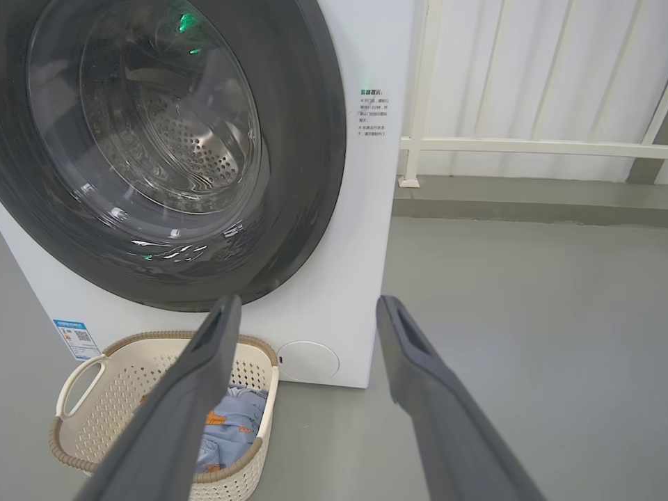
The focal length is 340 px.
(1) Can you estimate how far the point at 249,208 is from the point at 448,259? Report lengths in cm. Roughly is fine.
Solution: Estimated: 72 cm.
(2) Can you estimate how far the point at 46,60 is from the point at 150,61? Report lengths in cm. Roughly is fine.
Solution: Estimated: 12 cm.
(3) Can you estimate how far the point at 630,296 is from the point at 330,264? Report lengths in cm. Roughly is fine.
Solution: Estimated: 83 cm.
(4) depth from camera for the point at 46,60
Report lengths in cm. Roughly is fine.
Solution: Close to 35 cm.
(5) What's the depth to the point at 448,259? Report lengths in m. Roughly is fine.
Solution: The depth is 1.00 m.
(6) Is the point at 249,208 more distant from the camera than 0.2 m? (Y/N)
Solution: Y
